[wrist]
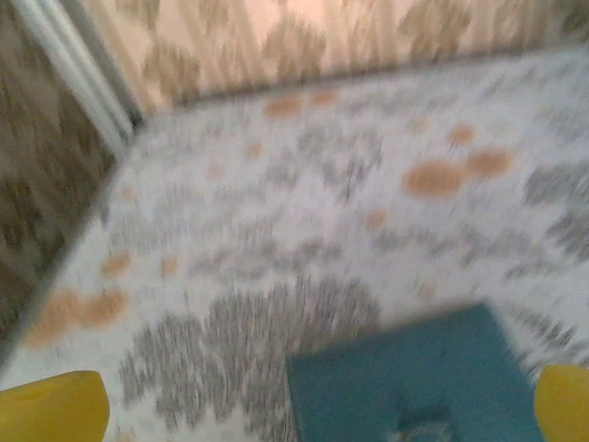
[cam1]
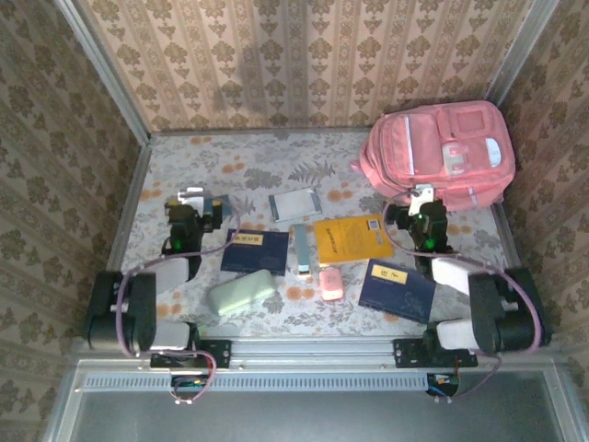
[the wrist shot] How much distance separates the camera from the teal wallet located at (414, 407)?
Measured from the camera, the teal wallet located at (414, 407) is 0.179 m away.
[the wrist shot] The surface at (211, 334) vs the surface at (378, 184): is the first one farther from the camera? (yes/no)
No.
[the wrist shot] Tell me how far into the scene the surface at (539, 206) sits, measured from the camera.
As far as I can tell, the surface at (539, 206) is 0.264 m from the camera.
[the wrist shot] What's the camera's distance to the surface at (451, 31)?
The camera sees the surface at (451, 31) at a depth of 0.421 m.
